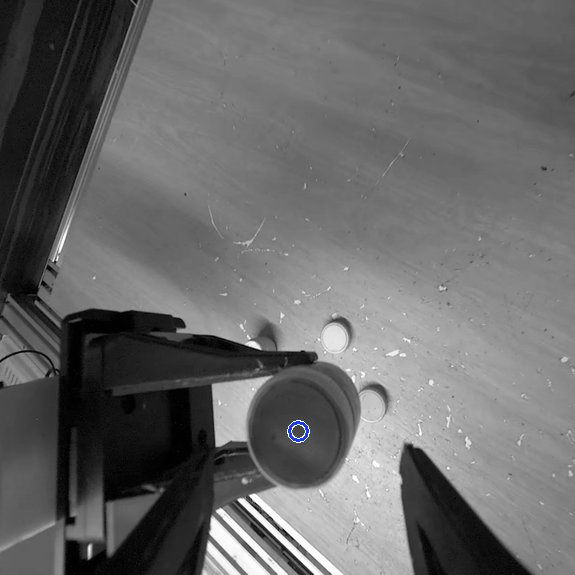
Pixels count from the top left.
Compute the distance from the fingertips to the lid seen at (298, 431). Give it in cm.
1.1 cm
